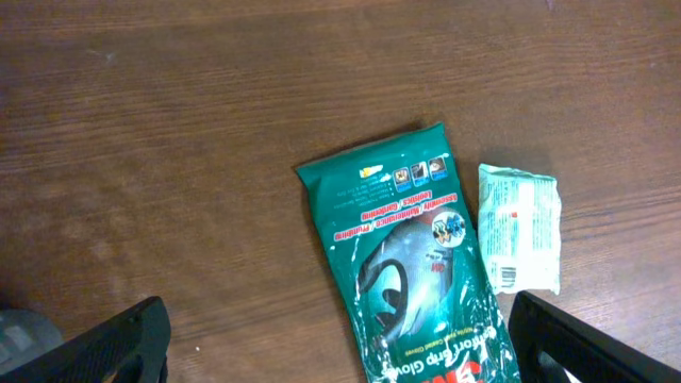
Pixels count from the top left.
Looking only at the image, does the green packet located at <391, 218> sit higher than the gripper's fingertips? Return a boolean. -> True.
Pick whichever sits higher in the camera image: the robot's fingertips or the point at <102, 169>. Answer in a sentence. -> The point at <102, 169> is higher in the camera image.
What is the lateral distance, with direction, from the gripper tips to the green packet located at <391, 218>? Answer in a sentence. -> In the left-right direction, the green packet located at <391, 218> is displaced from the claw by 4.3 cm right.
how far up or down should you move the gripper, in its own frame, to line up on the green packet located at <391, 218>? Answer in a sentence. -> The TCP, moving up or down in the gripper's frame to center on the green packet located at <391, 218>, needs to go 8.1 cm down.
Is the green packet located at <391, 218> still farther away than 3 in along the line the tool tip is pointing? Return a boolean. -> True
